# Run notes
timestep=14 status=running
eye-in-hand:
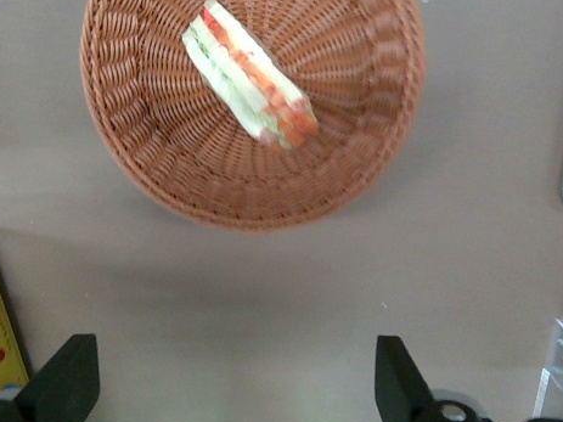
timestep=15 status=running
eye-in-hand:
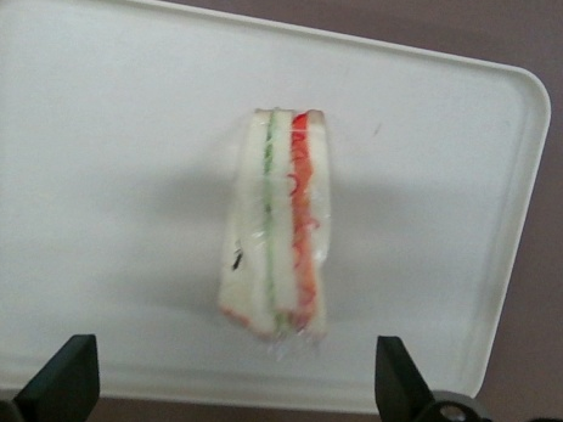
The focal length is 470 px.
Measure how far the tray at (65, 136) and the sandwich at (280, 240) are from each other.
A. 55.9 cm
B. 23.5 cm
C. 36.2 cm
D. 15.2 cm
D

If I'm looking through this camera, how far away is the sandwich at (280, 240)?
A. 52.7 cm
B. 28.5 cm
B

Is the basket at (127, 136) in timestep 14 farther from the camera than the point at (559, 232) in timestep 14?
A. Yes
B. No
B

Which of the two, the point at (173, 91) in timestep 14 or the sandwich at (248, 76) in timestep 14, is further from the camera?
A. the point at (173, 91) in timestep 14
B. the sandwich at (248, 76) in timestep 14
A

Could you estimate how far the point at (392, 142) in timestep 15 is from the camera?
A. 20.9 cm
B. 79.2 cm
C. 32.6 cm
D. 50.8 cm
C

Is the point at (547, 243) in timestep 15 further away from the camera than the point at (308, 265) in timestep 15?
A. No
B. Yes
B

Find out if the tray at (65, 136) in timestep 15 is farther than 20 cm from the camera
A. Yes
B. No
A

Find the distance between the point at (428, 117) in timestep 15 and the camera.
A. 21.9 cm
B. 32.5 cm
B

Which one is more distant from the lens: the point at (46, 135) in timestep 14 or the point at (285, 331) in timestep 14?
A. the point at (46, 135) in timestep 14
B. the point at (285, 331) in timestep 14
B

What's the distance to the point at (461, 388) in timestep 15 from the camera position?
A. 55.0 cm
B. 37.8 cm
B

